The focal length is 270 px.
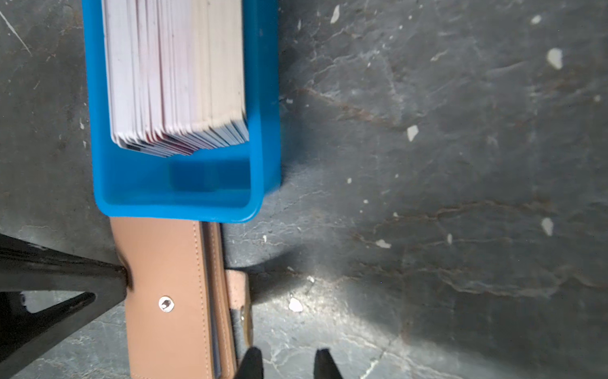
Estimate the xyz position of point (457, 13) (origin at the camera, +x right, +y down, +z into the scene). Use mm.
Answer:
(61, -65, 116)

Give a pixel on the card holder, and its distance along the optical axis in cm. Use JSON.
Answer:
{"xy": [168, 298], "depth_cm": 15.3}

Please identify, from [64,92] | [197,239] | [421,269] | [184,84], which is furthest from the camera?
[64,92]

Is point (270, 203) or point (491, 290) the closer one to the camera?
point (491, 290)

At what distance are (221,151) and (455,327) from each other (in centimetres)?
14.1

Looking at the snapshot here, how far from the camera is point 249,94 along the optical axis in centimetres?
10.1

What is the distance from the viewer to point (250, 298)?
6.02 inches

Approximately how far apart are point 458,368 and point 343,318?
53mm

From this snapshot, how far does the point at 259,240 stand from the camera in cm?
15.0

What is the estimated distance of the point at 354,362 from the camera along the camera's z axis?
13.4 centimetres

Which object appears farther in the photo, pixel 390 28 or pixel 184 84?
pixel 390 28

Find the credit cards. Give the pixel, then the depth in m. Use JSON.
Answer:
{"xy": [174, 55], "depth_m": 0.102}

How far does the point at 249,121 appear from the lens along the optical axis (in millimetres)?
103

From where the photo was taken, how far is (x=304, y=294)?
0.142 metres

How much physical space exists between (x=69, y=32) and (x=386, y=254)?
0.858 ft

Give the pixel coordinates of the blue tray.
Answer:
[185, 192]

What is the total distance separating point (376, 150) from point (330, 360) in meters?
0.084

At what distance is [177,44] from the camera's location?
10.1 centimetres

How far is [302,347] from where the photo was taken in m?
0.143

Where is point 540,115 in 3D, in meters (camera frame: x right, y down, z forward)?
(0.088, -0.025, 0.108)
